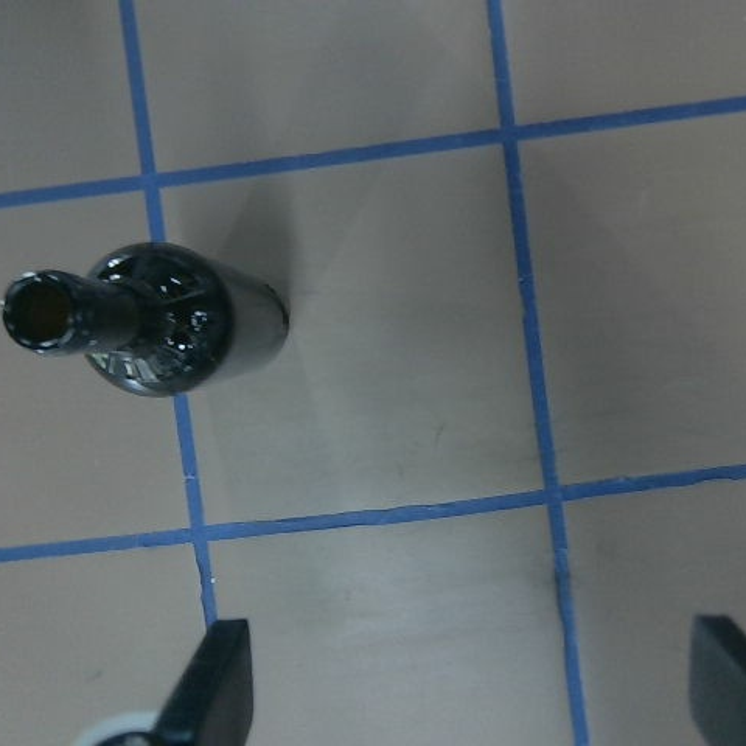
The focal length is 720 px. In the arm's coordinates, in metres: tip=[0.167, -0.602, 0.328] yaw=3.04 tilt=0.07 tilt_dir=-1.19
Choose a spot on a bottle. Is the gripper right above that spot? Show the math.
Bottle: pixel (159, 317)
Where the gripper would land: (444, 439)
Error right in the image ~ -0.120 m
Error up in the image ~ 0.077 m
Image right, in the arm's axes = (cos(yaw), sin(yaw)) = (cos(3.04), sin(3.04)) = (-0.995, 0.101)
Image up, in the arm's axes = (-sin(yaw), cos(yaw)) = (-0.101, -0.995)
Move = error right * image right + error up * image up = -0.120 * (-0.995, 0.101) + 0.077 * (-0.101, -0.995) = (0.112, -0.089) m
Target = tip + move = (0.167, -0.602) + (0.112, -0.089) = (0.279, -0.691) m
Distance to move = sqrt(0.112**2 + (-0.089)**2) = 0.143 m
Lined up (within 0.02 m)? 0.143 >= 0.02, so no
